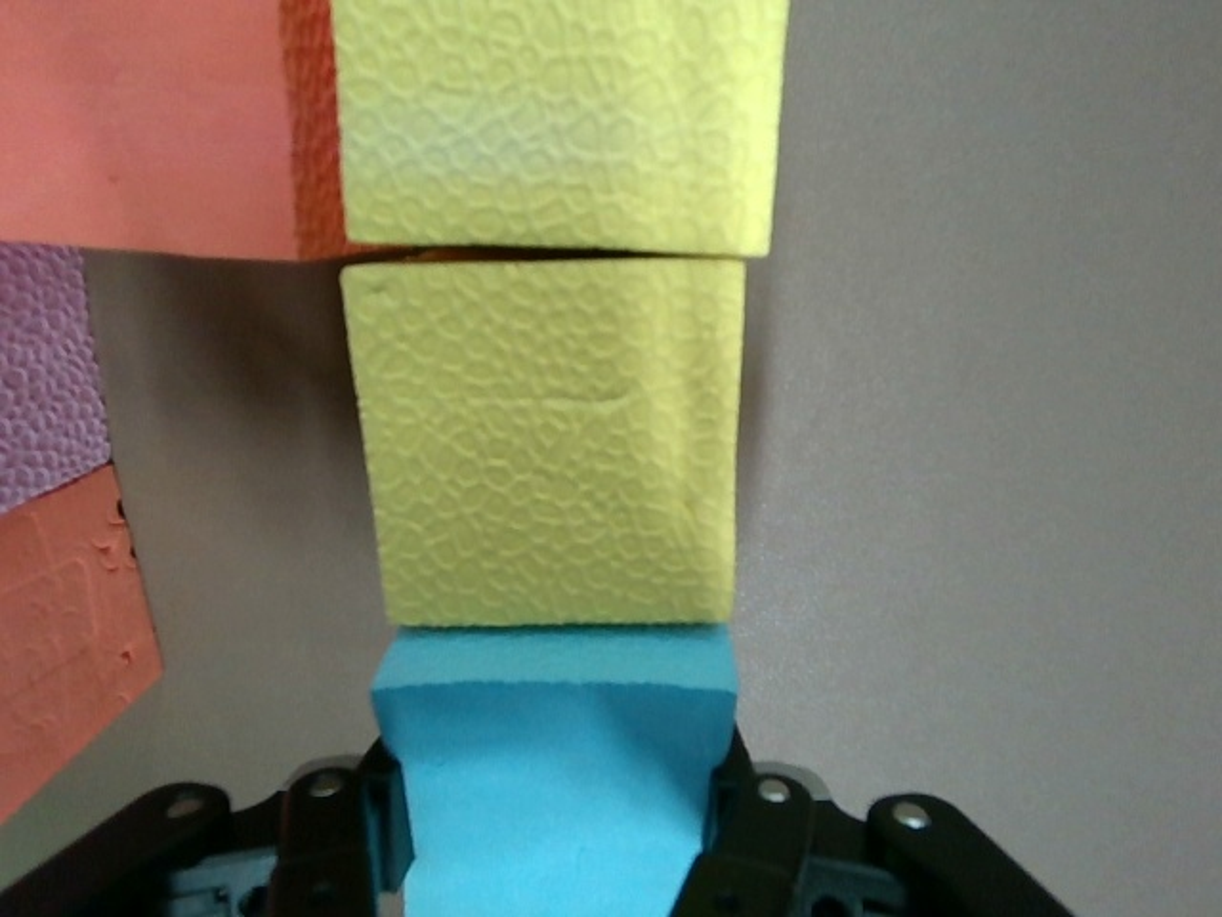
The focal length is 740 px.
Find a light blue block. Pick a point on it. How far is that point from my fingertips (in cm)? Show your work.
Where the fingertips would meet: at (570, 746), depth ~ 16.4 cm
Light blue block: at (558, 749), depth ~ 12.2 cm
Ahead = object depth - fingertip depth = 12.2 - 16.4 = -4.2 cm
Right of the fingertips ~ 0.1 cm
Down from the fingertips ~ -1.5 cm
Total distance = sqrt(ahead**2 + right**2 + down**2) = sqrt((-4.2)**2 + 0.1**2 + (-1.5)**2) = 4.5 cm
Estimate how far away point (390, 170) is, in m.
0.100
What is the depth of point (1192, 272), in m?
0.161
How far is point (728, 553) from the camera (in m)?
0.123
